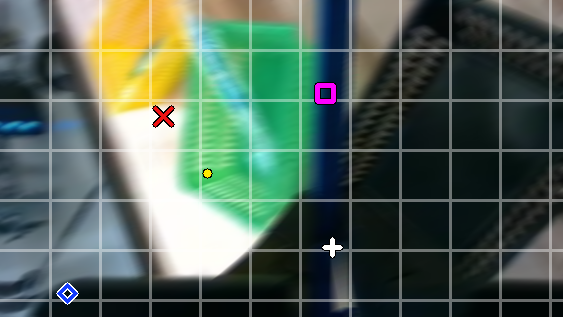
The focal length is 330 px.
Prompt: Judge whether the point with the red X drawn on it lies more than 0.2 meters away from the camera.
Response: yes

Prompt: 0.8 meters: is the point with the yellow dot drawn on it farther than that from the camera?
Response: no

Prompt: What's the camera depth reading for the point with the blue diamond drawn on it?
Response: 0.035 meters

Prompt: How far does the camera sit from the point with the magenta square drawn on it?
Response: 0.091 meters

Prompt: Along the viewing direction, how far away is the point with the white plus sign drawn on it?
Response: 0.092 meters

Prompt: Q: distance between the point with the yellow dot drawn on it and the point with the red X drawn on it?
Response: 0.147 meters

